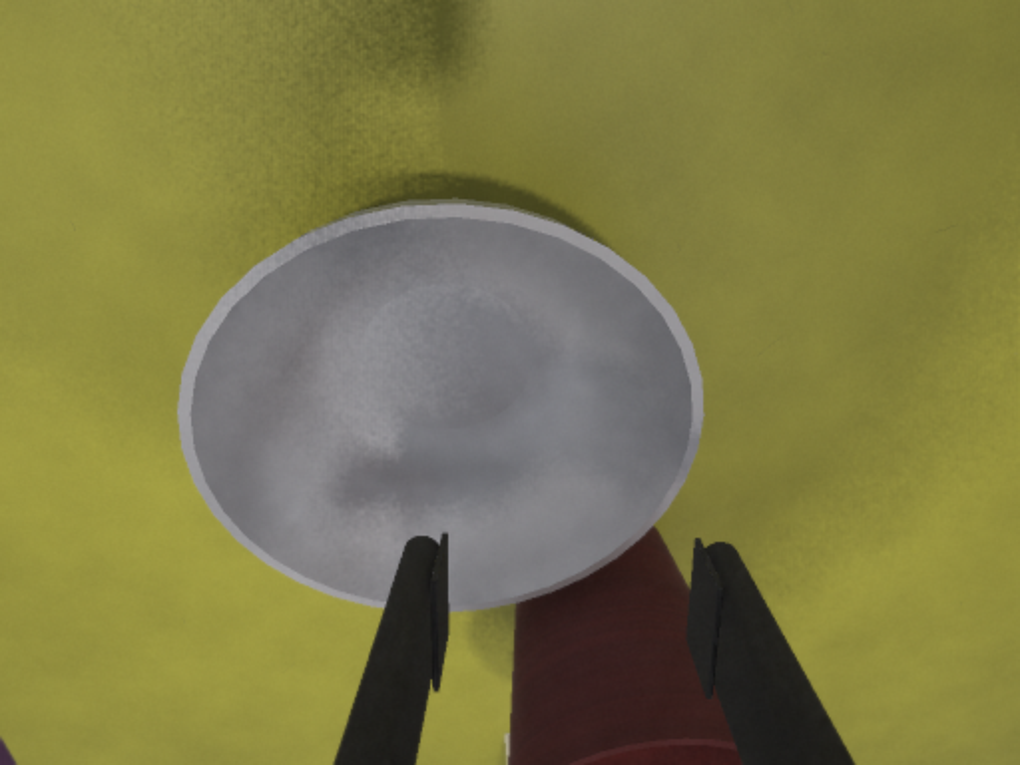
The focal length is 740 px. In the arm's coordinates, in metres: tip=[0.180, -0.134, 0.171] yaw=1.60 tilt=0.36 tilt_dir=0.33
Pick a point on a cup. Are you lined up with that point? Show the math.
Cup: at (614, 672)
Going straight down, the gripper lands at: (523, 344)
Gap right in the picture: about 0.021 m
Gap up in the picture: about -0.068 m
Picture right, in the arm's axes = (cos(yaw), sin(yaw)) = (cos(1.60), sin(1.60)) = (-0.029, 1.000)
Picture up, in the arm's axes = (-sin(yaw), cos(yaw)) = (-1.000, -0.029)
Move = gap right * picture right + gap up * picture up = 0.021 * (-0.029, 1.000) + (-0.068) * (-1.000, -0.029) = (0.067, 0.023) m
New position = tip + move = (0.180, -0.134) + (0.067, 0.023) = (0.247, -0.111) m
Length of the move = sqrt(0.067^2 + 0.023^2) = 0.071 m
Lined up (within 0.02 m)? 0.071 >= 0.02, so no
